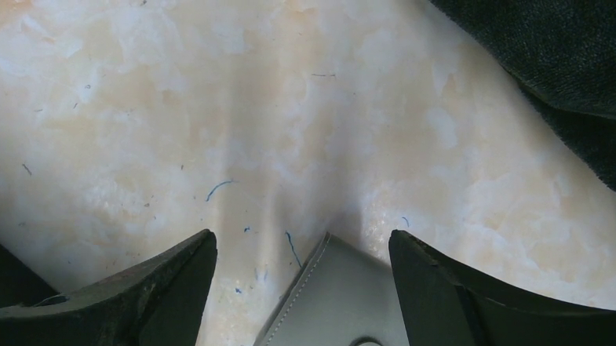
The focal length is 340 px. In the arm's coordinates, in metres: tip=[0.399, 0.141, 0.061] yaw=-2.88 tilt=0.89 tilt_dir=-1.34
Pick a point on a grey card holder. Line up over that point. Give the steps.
Grey card holder: at (333, 335)
Going straight down, the gripper lands at: (302, 228)
Offset right in the image ≈ 0.016 m
Offset up in the image ≈ -0.055 m
Image right, in the arm's axes = (cos(yaw), sin(yaw)) = (cos(-2.88), sin(-2.88)) = (-0.966, -0.259)
Image up, in the arm's axes = (-sin(yaw), cos(yaw)) = (0.259, -0.966)
Move = offset right × image right + offset up × image up = 0.016 × (-0.966, -0.259) + (-0.055) × (0.259, -0.966) = (-0.030, 0.049) m
Goal = tip + move = (0.399, 0.141) + (-0.030, 0.049) = (0.369, 0.190) m
Distance to move = √((-0.030)² + 0.049²) = 0.057 m
Already lined up (within 0.02 m)? 0.057 ≥ 0.02, so no
